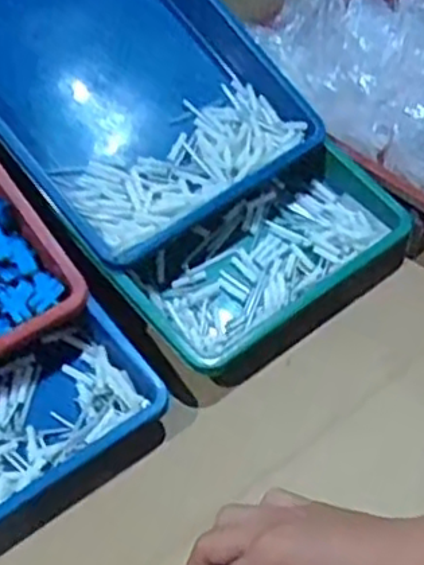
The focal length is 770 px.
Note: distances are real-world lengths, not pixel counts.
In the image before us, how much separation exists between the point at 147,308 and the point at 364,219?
0.21 metres

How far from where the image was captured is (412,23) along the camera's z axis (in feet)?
2.60

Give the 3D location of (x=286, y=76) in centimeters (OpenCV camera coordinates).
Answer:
(6.7, -18.0, 72.4)

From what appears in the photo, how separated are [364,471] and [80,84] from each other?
40.5cm

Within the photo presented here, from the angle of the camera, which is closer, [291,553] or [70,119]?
[291,553]

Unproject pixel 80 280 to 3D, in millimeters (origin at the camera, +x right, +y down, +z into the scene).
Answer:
(-98, 0, 590)

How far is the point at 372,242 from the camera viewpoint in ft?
2.18

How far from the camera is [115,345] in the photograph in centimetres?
58.5

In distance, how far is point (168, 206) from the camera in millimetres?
647

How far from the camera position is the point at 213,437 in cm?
56.5

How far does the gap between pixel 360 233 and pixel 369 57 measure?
0.18 m

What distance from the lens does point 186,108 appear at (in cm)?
70.2

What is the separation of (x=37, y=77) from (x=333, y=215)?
277 mm

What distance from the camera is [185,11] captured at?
2.442ft

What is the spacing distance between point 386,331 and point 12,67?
38.4cm

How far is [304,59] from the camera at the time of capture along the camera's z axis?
29.42 inches

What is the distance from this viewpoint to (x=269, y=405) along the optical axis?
0.58 m

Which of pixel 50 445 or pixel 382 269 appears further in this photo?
pixel 382 269

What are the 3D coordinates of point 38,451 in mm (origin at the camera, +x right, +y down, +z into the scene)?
(-126, 123, 556)

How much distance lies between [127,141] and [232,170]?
91 millimetres

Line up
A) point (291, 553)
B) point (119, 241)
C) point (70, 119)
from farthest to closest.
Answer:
1. point (70, 119)
2. point (119, 241)
3. point (291, 553)

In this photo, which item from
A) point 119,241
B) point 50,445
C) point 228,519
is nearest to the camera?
point 228,519

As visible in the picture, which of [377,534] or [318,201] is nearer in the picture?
[377,534]
